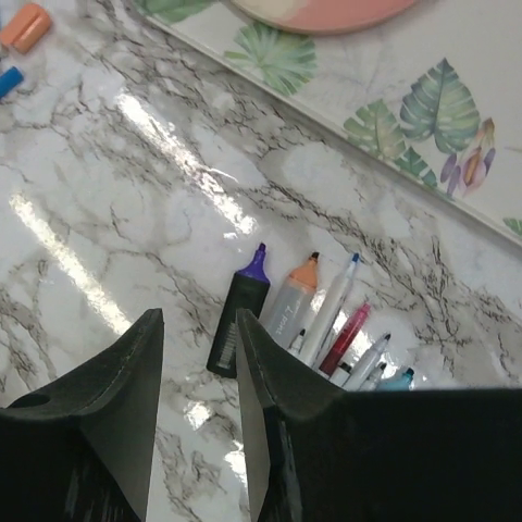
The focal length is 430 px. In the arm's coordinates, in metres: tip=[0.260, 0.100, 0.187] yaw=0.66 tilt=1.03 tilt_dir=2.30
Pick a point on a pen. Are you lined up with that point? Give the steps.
Pen: pixel (315, 337)
Where the gripper would land if lowered straight down: (234, 324)
Error right in the picture ~ 0.058 m
Error up in the picture ~ -0.010 m
Picture right, in the arm's axes = (cos(yaw), sin(yaw)) = (cos(0.66), sin(0.66)) = (0.790, 0.613)
Picture up, in the arm's axes = (-sin(yaw), cos(yaw)) = (-0.613, 0.790)
Move = error right * picture right + error up * picture up = 0.058 * (0.790, 0.613) + (-0.010) * (-0.613, 0.790) = (0.052, 0.028) m
New position = tip + move = (0.260, 0.100) + (0.052, 0.028) = (0.312, 0.128) m
Distance to move = sqrt(0.052**2 + 0.028**2) = 0.059 m
Lined up (within 0.02 m)? 0.059 >= 0.02, so no
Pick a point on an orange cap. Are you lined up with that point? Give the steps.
Orange cap: pixel (28, 26)
Where the gripper would land if lowered straight down: (234, 324)
Error right in the picture ~ -0.164 m
Error up in the picture ~ 0.247 m
Picture right, in the arm's axes = (cos(yaw), sin(yaw)) = (cos(0.66), sin(0.66)) = (0.790, 0.613)
Picture up, in the arm's axes = (-sin(yaw), cos(yaw)) = (-0.613, 0.790)
Move = error right * picture right + error up * picture up = -0.164 * (0.790, 0.613) + 0.247 * (-0.613, 0.790) = (-0.281, 0.095) m
New position = tip + move = (0.260, 0.100) + (-0.281, 0.095) = (-0.021, 0.195) m
Distance to move = sqrt((-0.281)**2 + 0.095**2) = 0.297 m
Lined up (within 0.02 m)? 0.297 >= 0.02, so no
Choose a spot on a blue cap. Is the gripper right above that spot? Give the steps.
Blue cap: pixel (11, 78)
Where the gripper would land if lowered straight down: (234, 324)
Error right in the picture ~ -0.183 m
Error up in the picture ~ 0.206 m
Picture right, in the arm's axes = (cos(yaw), sin(yaw)) = (cos(0.66), sin(0.66)) = (0.790, 0.613)
Picture up, in the arm's axes = (-sin(yaw), cos(yaw)) = (-0.613, 0.790)
Move = error right * picture right + error up * picture up = -0.183 * (0.790, 0.613) + 0.206 * (-0.613, 0.790) = (-0.271, 0.051) m
New position = tip + move = (0.260, 0.100) + (-0.271, 0.051) = (-0.011, 0.151) m
Distance to move = sqrt((-0.271)**2 + 0.051**2) = 0.276 m
Lined up (within 0.02 m)? 0.276 >= 0.02, so no
